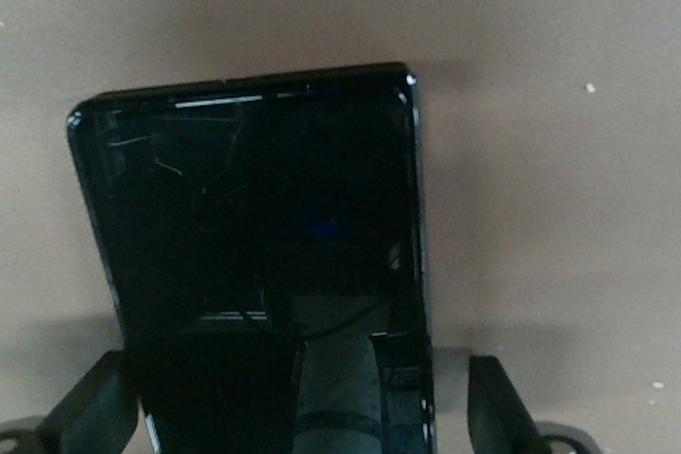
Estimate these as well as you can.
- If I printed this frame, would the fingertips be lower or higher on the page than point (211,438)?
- higher
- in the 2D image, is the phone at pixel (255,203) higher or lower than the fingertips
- higher
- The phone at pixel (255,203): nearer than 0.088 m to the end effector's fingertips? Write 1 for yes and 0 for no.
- 1
